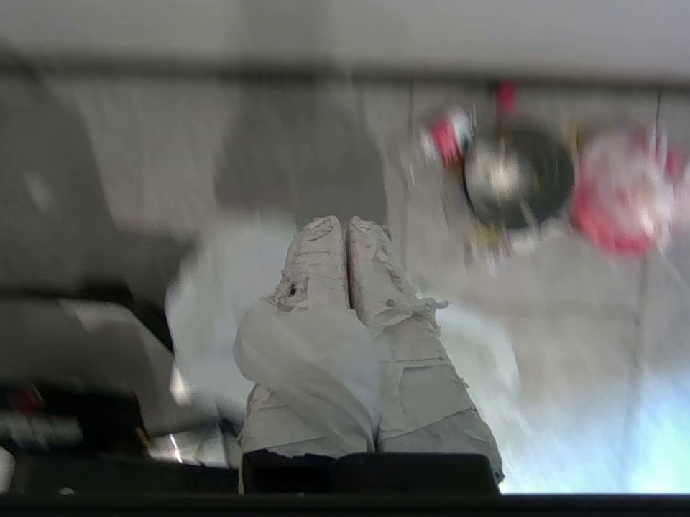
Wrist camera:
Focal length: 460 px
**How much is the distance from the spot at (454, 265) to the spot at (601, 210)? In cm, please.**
23.3 centimeters

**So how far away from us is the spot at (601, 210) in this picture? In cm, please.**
74.4 centimeters

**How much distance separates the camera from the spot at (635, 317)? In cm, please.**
82.7 centimeters

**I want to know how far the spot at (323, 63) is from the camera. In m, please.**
0.748 meters

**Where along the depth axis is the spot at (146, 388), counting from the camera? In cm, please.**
53.6 centimeters

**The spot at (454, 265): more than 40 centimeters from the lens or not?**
Yes

